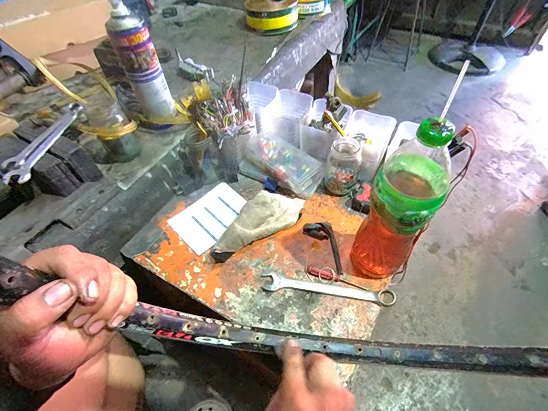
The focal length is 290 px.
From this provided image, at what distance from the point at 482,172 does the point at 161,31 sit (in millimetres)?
1368

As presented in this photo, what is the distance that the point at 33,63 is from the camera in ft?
1.884

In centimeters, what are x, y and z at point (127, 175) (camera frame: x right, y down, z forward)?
(-27.6, -5.7, 54.3)

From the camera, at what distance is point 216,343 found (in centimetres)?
35.3

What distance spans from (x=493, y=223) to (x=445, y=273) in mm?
307

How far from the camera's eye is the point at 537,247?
1009 mm

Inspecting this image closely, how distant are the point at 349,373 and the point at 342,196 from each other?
12.19 inches

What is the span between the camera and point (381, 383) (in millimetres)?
784

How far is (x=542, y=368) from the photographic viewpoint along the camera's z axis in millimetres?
302

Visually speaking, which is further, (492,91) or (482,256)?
(492,91)

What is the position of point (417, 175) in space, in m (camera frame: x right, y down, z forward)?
(0.185, -0.038, 0.372)

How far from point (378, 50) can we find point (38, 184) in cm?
203.5

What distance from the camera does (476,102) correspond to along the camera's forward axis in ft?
5.085

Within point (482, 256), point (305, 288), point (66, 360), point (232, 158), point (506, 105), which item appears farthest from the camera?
point (506, 105)

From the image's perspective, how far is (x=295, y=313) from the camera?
0.440 meters

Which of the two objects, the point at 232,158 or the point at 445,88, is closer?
the point at 232,158

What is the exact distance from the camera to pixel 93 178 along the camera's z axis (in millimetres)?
492

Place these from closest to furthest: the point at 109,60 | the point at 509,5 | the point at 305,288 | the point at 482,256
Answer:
1. the point at 305,288
2. the point at 109,60
3. the point at 482,256
4. the point at 509,5

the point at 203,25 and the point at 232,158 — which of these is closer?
the point at 232,158

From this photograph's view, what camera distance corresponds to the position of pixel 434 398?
75.8cm

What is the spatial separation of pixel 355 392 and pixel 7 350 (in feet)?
2.654

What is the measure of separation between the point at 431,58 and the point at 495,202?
114.9 centimetres

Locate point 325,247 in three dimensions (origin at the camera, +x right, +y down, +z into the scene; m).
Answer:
(0.090, 0.073, 0.506)
